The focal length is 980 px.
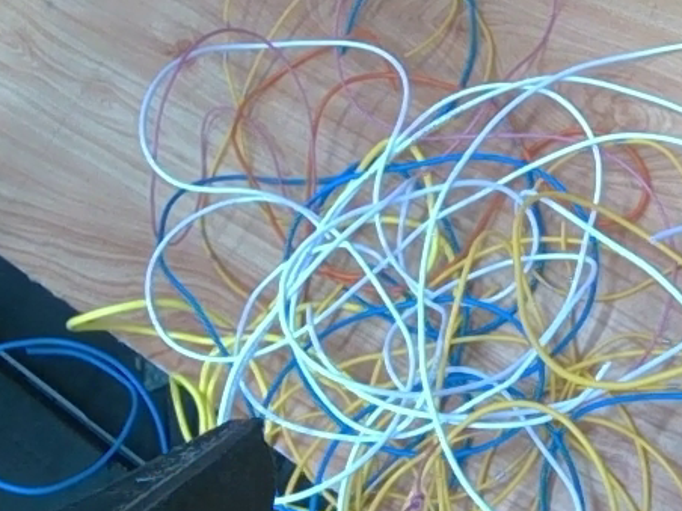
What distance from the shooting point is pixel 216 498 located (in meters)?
0.131

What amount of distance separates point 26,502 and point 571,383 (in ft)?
0.748

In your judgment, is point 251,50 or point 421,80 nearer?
point 421,80

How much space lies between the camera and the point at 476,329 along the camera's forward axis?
335 mm

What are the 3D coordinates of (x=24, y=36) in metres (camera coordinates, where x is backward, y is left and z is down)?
(-0.500, 0.141, -0.100)

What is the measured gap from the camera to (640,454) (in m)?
0.292

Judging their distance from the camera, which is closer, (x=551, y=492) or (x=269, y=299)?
(x=551, y=492)

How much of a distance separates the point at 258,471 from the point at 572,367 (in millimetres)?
185

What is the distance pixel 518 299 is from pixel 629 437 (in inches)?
2.35

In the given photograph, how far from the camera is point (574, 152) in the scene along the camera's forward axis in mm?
322

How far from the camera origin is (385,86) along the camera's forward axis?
38.8 centimetres

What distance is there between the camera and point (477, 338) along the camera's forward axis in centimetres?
33.0

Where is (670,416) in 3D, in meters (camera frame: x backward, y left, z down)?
(-0.293, -0.104, 0.051)

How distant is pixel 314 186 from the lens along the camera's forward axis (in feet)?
1.272

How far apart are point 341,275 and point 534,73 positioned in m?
0.102

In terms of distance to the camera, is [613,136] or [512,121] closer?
[613,136]

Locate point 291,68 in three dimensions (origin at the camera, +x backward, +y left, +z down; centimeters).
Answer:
(-41.4, 1.7, -7.5)

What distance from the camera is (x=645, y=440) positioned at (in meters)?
0.291

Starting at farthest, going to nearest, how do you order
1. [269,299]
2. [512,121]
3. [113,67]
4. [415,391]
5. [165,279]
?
[113,67]
[165,279]
[269,299]
[512,121]
[415,391]

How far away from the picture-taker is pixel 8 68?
0.499 m

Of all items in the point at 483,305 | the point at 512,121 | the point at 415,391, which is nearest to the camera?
the point at 415,391

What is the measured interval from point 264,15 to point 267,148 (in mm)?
61

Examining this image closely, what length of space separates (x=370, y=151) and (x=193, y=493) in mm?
262
